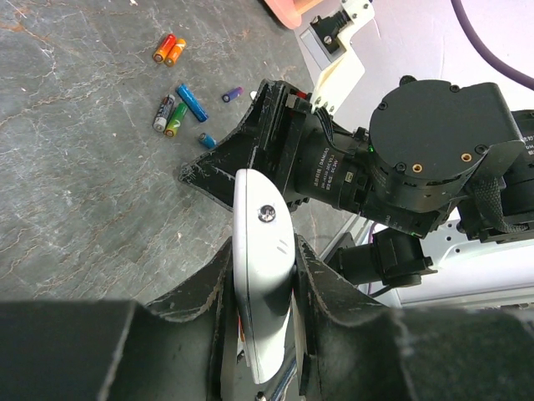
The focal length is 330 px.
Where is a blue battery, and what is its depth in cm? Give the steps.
Pixel: (182, 91)
Edges: (179, 86), (205, 120)
Size in pixels = sqrt((205 - 179)^2 + (120 - 86)^2) = 43 px
True size: about 4.2 cm
Depth = focal length * true size / size in pixels = 330 * 4.2 / 43 = 32.2 cm
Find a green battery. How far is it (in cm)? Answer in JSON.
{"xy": [175, 121], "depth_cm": 30.6}
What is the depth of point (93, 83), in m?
0.253
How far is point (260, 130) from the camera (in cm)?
23.4
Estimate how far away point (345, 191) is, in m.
0.236
